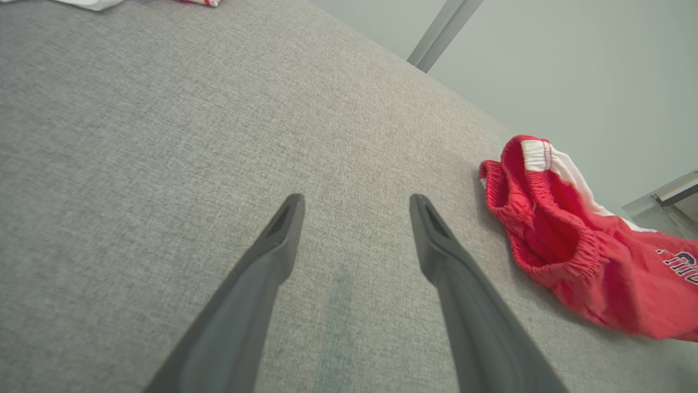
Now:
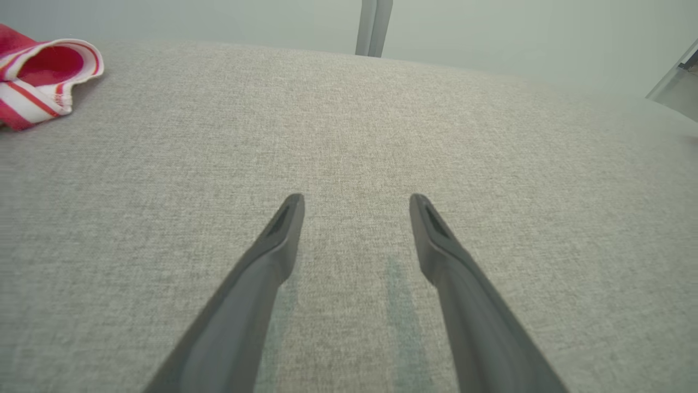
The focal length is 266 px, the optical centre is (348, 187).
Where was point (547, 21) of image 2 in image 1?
[566, 112]
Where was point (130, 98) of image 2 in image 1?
[258, 18]
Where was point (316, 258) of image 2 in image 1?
[373, 180]
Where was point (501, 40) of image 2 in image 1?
[524, 111]
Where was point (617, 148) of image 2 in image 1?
hidden
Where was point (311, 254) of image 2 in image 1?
[370, 176]
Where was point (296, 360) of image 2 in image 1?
[351, 226]
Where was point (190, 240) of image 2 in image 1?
[298, 132]
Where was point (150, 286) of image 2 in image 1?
[271, 146]
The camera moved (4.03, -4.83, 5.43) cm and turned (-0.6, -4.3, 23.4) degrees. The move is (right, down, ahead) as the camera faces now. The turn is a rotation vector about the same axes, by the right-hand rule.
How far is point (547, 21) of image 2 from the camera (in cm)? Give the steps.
Same point in image 1: (566, 112)
Lens distortion: too large to triangulate
Depth ≈ 64.1 cm
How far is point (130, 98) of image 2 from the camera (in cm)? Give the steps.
Same point in image 1: (258, 18)
Lens distortion: too large to triangulate
Depth ≈ 18.5 cm
